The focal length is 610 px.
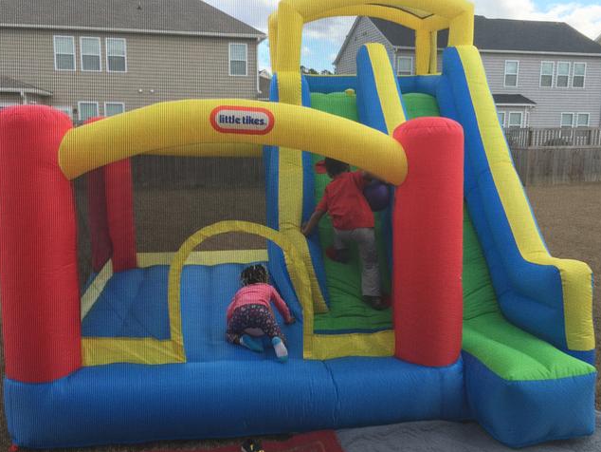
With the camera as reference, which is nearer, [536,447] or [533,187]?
[536,447]

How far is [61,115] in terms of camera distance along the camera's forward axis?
3068 mm

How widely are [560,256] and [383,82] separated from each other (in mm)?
3916

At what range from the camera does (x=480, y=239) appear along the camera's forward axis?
4185 millimetres

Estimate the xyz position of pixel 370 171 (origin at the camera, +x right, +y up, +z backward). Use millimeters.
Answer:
(365, 285, -3180)

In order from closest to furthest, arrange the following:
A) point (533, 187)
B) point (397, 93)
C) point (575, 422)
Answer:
point (575, 422) < point (397, 93) < point (533, 187)

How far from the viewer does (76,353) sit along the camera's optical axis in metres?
3.04

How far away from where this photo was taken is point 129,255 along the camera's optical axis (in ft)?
13.5

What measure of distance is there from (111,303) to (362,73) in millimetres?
2795

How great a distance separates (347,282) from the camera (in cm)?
389

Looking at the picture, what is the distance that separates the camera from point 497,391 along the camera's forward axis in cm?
294

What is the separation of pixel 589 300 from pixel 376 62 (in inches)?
102

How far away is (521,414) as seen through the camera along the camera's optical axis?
288cm

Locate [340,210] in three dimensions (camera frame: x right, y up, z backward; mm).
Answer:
(247, 95, -3718)

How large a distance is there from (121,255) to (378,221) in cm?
174

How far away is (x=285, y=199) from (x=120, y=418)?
169 centimetres

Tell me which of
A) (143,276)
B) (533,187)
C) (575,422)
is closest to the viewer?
(575,422)

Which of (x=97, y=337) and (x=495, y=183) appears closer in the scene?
(x=97, y=337)

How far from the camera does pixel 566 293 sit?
10.6ft

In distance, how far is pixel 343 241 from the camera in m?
3.89

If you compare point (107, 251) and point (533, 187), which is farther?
point (533, 187)

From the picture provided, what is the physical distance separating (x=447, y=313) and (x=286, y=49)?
2.76m

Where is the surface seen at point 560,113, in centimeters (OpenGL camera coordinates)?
(899, 388, -2090)
